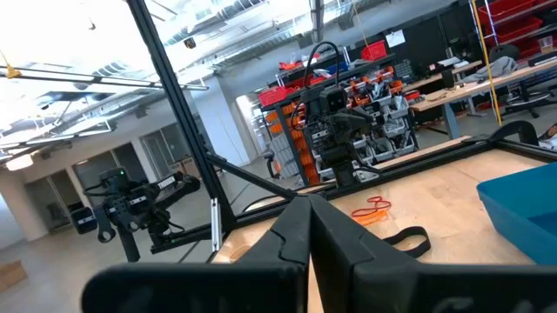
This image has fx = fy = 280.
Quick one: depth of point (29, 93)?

Looks like 3580 millimetres.

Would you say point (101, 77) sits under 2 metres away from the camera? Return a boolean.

false

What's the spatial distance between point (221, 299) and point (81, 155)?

Just about 5571 millimetres.

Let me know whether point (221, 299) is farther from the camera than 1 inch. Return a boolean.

true

